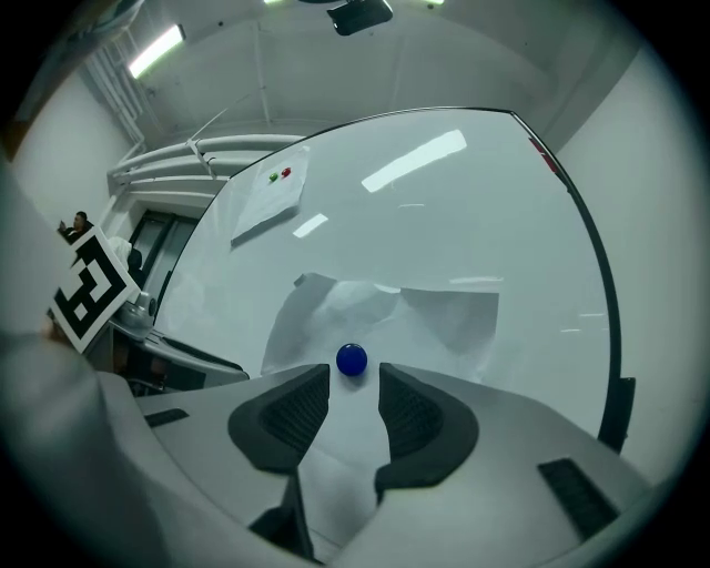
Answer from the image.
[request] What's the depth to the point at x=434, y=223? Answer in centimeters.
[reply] 17.3
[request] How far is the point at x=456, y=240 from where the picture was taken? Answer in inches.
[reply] 6.1
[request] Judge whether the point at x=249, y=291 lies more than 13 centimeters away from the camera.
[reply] Yep.
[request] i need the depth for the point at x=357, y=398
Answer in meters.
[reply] 0.129
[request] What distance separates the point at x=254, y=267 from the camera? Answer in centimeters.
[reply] 25.6
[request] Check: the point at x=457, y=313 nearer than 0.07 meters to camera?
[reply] Nope.
